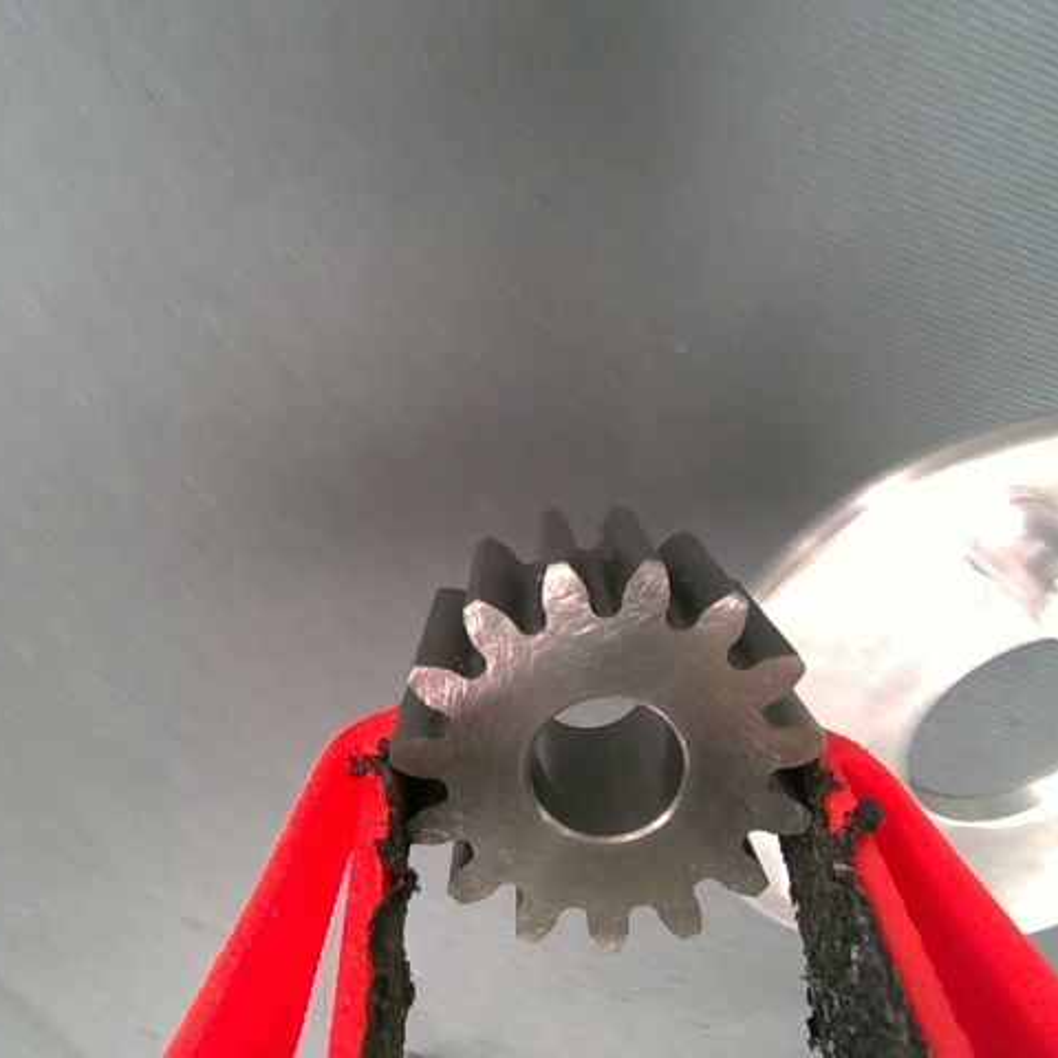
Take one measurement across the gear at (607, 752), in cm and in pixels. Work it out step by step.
True span ≈ 4.2 cm
Endpoints: (554, 925), (675, 536)
Span in the image = √((675 - 554)² + (925 - 536)²) = 407 px
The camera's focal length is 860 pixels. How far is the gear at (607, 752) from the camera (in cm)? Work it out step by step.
Depth = focal length · true span / span in the image = 860 · 4.2 / 407 = 8.9 cm
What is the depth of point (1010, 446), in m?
0.136
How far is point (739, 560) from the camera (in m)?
0.150
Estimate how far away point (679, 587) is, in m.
0.082
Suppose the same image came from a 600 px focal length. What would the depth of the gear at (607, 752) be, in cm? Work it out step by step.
Depth = focal length · true span / span in the image = 600 · 4.2 / 407 = 6.2 cm
